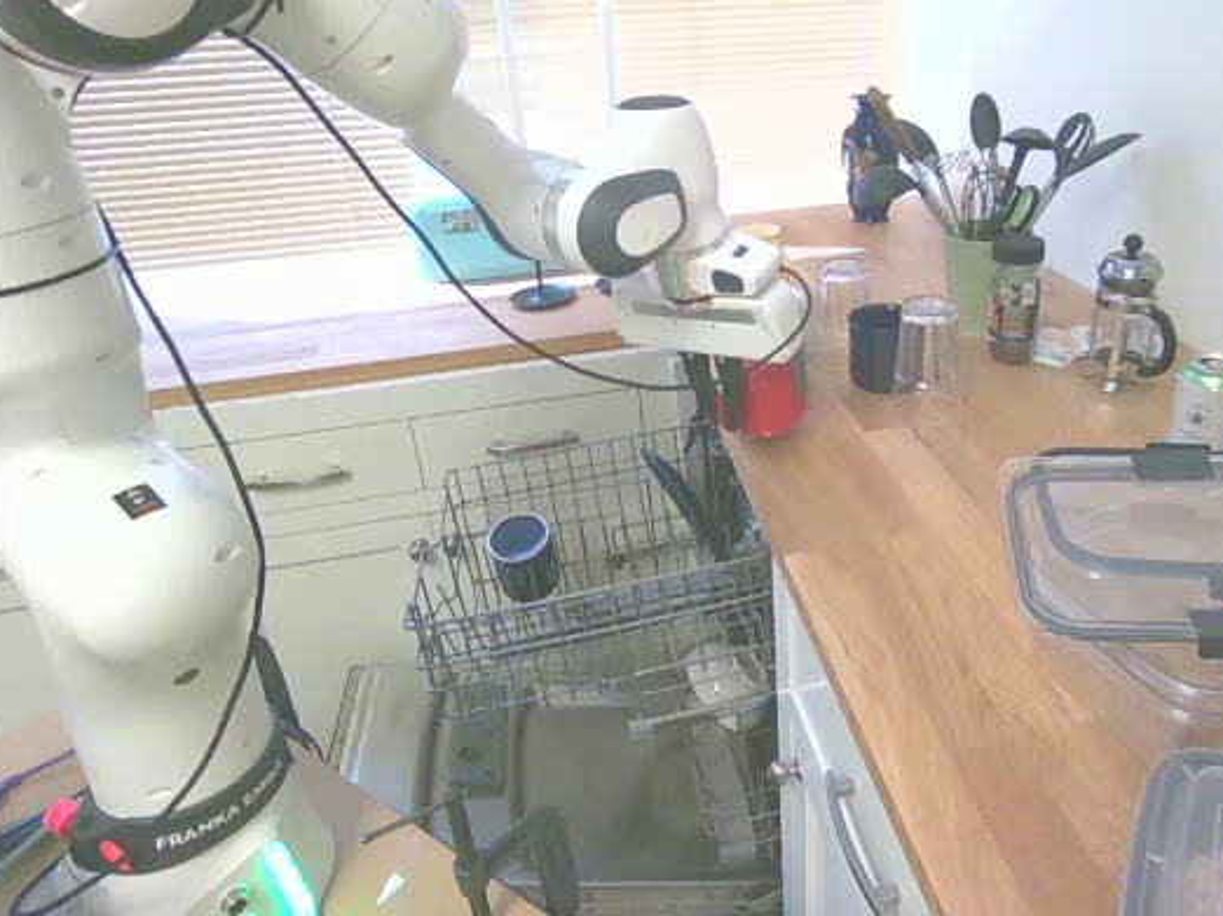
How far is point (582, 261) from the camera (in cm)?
76.5
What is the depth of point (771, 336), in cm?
86.5
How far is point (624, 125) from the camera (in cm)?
77.9
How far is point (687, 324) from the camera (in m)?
0.909
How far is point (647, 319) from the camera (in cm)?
93.2
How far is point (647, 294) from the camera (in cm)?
91.3
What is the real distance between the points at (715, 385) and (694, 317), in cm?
8.9
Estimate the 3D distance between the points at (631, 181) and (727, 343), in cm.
21.0
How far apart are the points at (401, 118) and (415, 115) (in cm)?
0.9
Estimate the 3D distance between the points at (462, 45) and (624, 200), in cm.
17.7
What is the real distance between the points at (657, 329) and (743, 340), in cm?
10.0
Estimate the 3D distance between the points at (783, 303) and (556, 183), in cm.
23.3
